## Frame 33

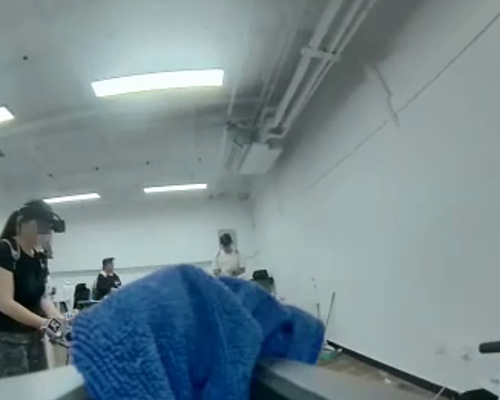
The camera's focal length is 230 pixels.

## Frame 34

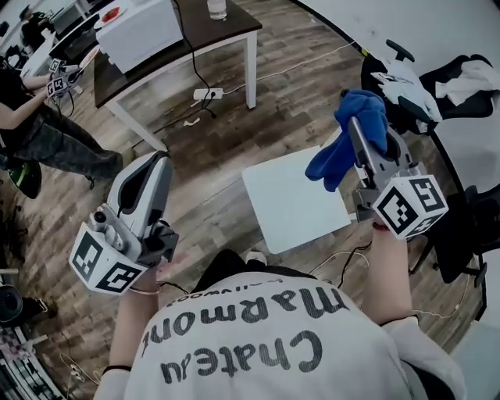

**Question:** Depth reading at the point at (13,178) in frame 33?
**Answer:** Around 3.14 m.

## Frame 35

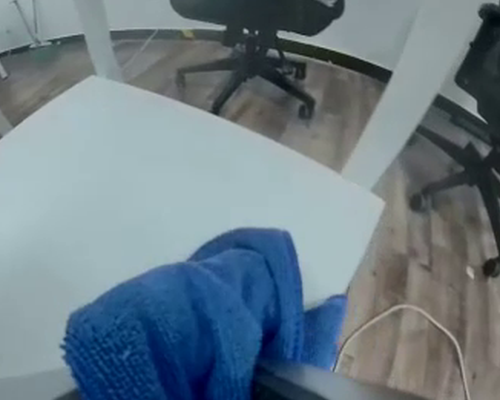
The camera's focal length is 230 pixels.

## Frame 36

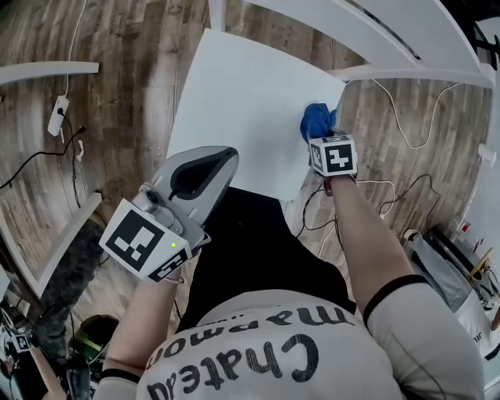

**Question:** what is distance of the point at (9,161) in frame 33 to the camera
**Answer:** Around 2.77 m.

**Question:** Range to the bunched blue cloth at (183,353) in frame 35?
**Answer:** Around 0.06 m.

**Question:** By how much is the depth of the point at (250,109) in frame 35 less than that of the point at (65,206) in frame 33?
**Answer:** 3.28 m.

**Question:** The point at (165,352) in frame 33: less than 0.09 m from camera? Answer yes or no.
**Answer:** Yes.

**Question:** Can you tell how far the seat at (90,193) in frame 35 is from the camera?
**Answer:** Around 0.15 m.

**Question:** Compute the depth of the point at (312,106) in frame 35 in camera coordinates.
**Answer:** Around 0.93 m.

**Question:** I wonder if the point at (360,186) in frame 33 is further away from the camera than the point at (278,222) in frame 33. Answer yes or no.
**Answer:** No.

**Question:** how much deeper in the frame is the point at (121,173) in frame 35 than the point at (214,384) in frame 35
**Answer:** Around 0.10 m.

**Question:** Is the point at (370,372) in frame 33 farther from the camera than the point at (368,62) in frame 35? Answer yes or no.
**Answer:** Yes.

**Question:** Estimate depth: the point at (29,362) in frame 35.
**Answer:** Around 0.08 m.

